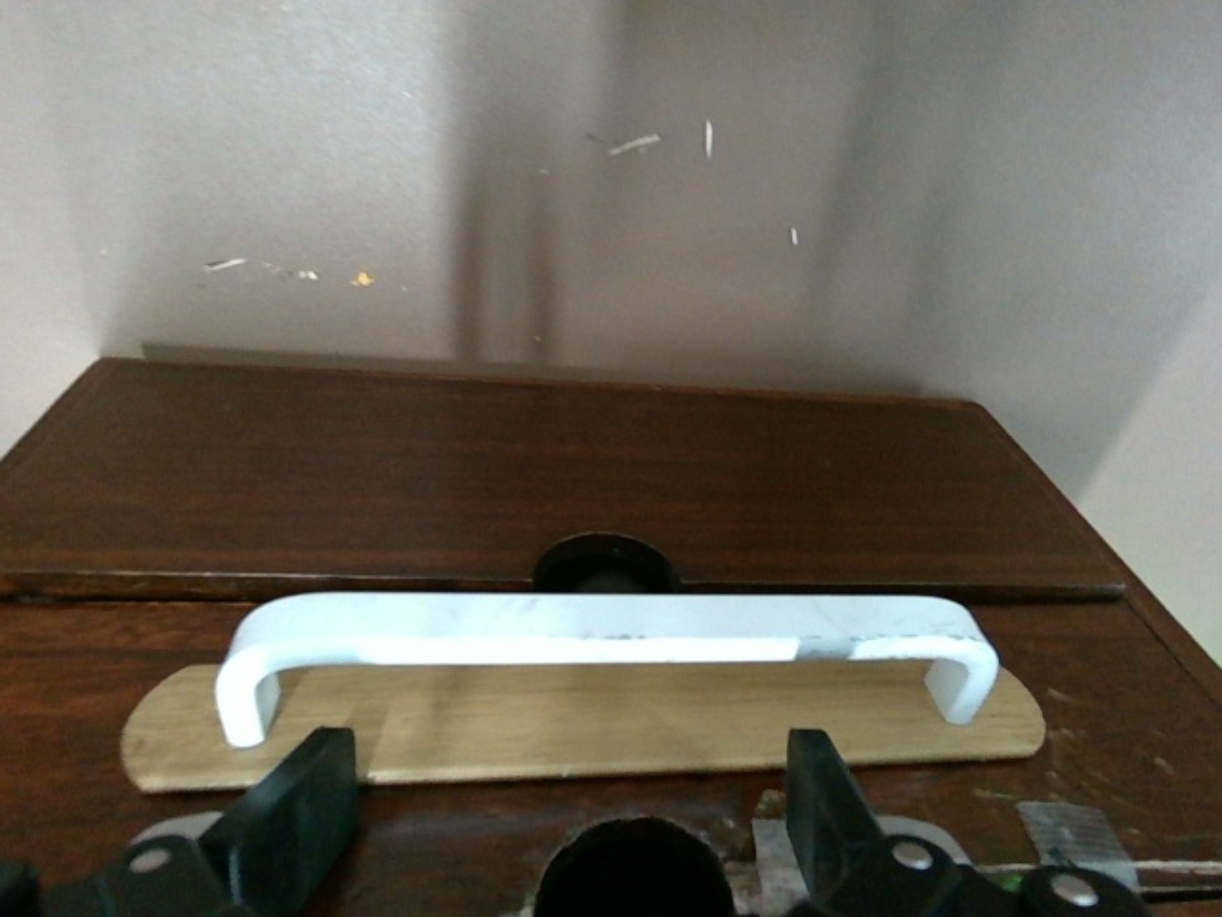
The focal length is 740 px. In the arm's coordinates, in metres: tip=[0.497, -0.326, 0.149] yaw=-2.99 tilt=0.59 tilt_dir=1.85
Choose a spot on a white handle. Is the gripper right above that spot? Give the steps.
White handle: pixel (325, 629)
Where the gripper would land: (570, 746)
Offset right in the picture: about -0.043 m
Offset up in the picture: about 0.042 m
Picture right, in the arm's axes = (cos(yaw), sin(yaw)) = (cos(-2.99), sin(-2.99)) = (-0.989, -0.151)
Picture up, in the arm's axes = (-sin(yaw), cos(yaw)) = (0.151, -0.989)
Move = offset right * picture right + offset up * picture up = -0.043 * (-0.989, -0.151) + 0.042 * (0.151, -0.989) = (0.049, -0.035) m
Target = tip + move = (0.497, -0.326) + (0.049, -0.035) = (0.546, -0.361) m
Distance to move = sqrt(0.049^2 + (-0.035)^2) = 0.060 m
Lined up (within 0.02 m)? 0.060 >= 0.02, so no
